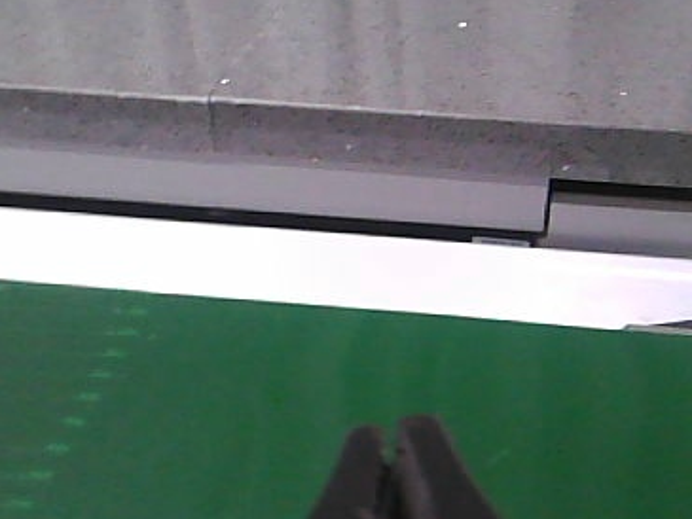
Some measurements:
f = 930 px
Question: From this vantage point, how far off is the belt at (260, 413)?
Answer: The depth is 39.3cm.

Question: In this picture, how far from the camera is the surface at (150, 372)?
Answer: Estimated at 41.6cm.

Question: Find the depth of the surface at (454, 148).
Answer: Close to 58.5cm.

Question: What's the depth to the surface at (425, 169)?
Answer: 59.9cm.

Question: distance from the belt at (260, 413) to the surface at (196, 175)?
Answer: Approximately 28.8cm.

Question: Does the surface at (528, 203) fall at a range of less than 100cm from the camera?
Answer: yes

